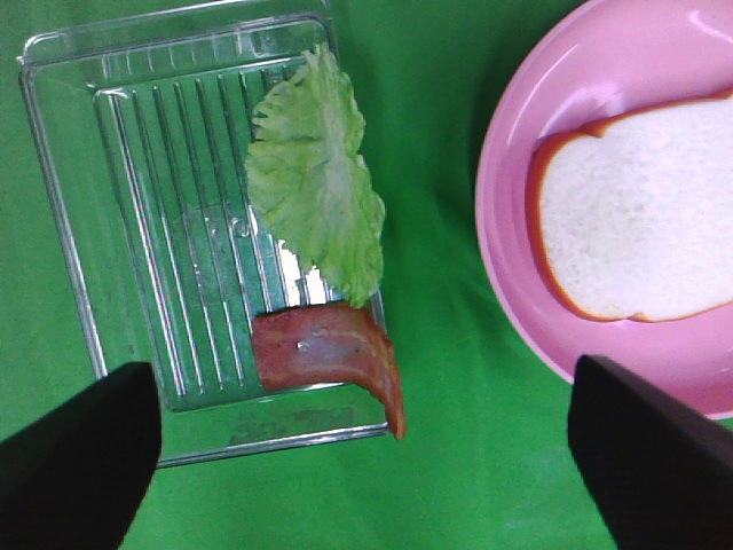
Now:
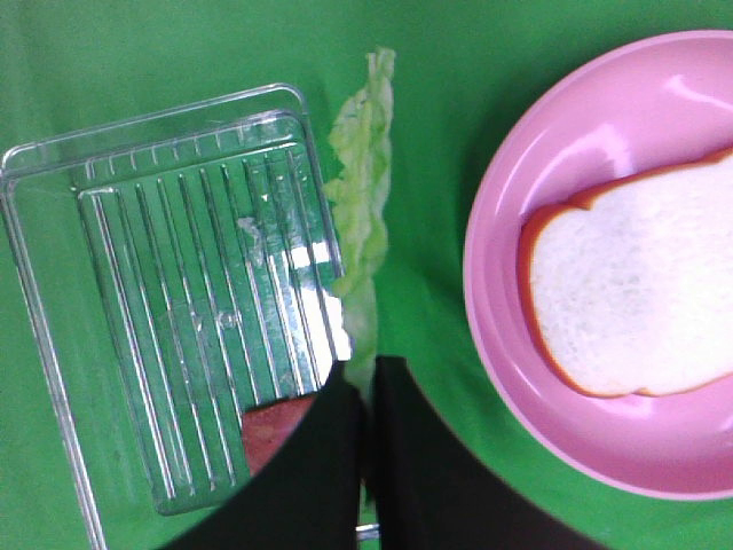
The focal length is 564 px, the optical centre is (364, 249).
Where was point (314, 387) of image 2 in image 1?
[323, 298]
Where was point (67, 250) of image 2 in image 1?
[83, 149]
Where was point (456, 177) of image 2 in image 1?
[474, 98]
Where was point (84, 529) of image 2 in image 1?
hidden
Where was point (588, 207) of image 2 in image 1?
[599, 135]
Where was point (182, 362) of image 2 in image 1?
[195, 266]
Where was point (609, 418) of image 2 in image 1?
[600, 340]
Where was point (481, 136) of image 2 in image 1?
[502, 58]
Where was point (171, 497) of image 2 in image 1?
[181, 395]
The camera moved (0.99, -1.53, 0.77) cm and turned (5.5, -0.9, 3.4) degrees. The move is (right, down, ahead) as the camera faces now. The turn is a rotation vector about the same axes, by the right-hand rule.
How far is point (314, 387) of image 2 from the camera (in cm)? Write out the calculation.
Match in image 1: (323, 298)
Lens distortion: small
Corrected for the turn = (323, 298) rotated by (-5.5, 0.9, -3.4) degrees = (336, 355)
Shift in y = 355 - 387 = -32 px
Pixels from centre = 355 - 249 = 106 px
Depth = (focal length * move down - pixels from centre * move ahead) / shift = (564 * (-1.53) - 106 * 0.77) / (-32) = (-862.92 - 81.62) / (-32) = -944.54 / (-32) = 29.5 cm
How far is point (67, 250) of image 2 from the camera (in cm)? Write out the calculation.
Match in image 1: (83, 149)
Lens distortion: small
Corrected for the turn = (83, 149) rotated by (-5.5, 0.9, -3.4) degrees = (93, 221)
Shift in y = 221 - 250 = -29 px
Pixels from centre = 221 - 249 = -28 px
Depth = (focal length * move down - pixels from centre * move ahead) / shift = (564 * (-1.53) - (-28) * 0.77) / (-29) = (-862.92 - (-21.56)) / (-29) = -841.36 / (-29) = 29.0 cm
